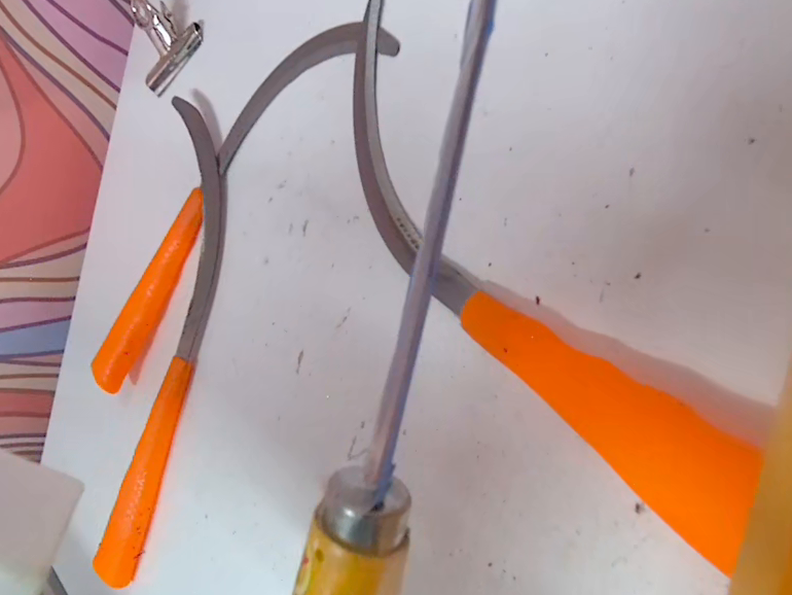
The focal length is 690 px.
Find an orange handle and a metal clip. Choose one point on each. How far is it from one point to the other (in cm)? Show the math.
Orange handle: at (139, 319), depth ≈ 44.9 cm
Metal clip: at (152, 14), depth ≈ 46.8 cm
Gap across the image ≈ 19.3 cm
Depth gap = 46.8 - 44.9 = 1.9 cm
Distance = √(gap across the image² + depth gap²) = √(19.3² + 1.9²) = 19.4 cm
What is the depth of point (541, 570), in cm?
23.1
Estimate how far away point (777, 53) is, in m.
0.197
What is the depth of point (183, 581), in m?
0.395
